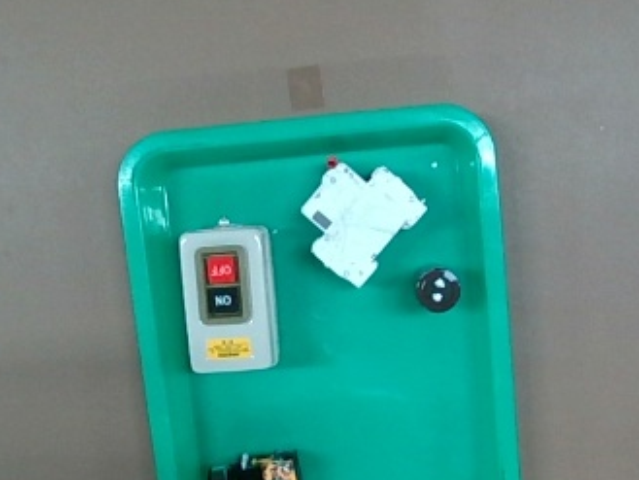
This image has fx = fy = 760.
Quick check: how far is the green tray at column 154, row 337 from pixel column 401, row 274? Roughly 0.182 metres
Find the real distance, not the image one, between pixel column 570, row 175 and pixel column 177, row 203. Roughly 0.287 metres
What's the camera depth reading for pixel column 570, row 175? Roughly 0.545 metres
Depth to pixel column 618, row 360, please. Roughly 0.546 metres
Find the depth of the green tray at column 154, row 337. Roughly 0.536 metres
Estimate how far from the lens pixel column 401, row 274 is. Roughly 0.552 metres
